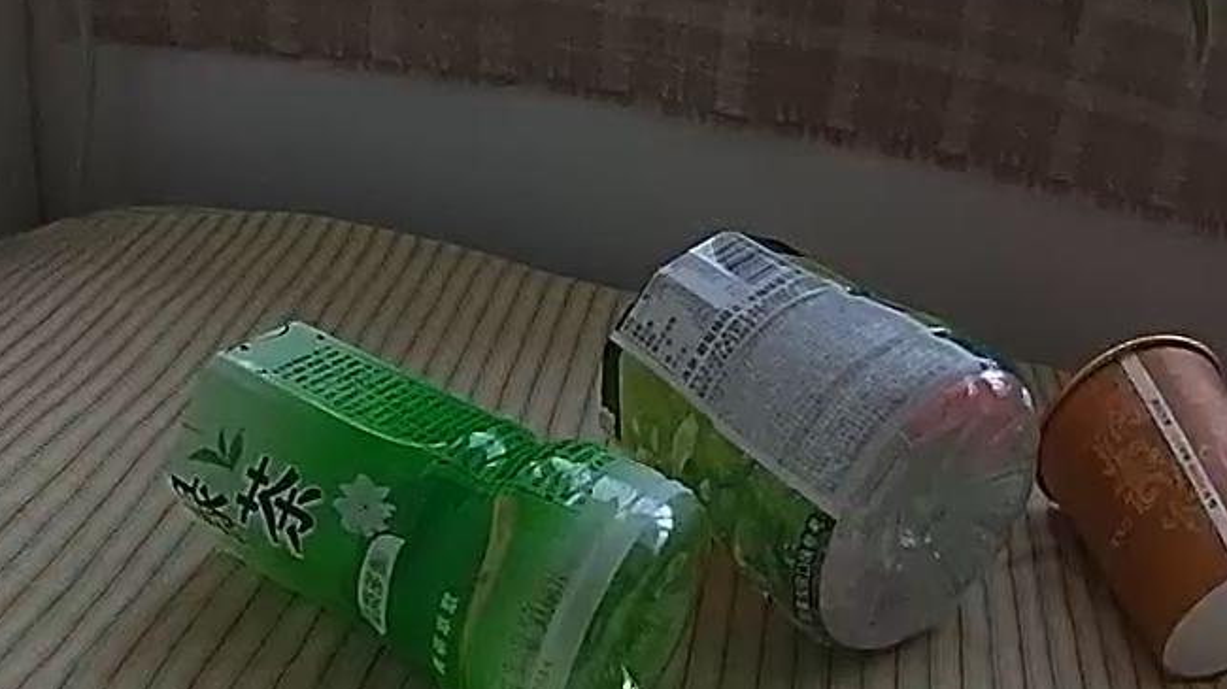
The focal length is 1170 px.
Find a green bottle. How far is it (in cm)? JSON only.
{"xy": [527, 565], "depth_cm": 22.5}
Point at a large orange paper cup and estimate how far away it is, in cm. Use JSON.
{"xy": [1146, 455], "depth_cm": 28.9}
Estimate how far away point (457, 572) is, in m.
0.23
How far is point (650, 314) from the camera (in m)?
0.31
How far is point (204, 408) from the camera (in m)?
0.27
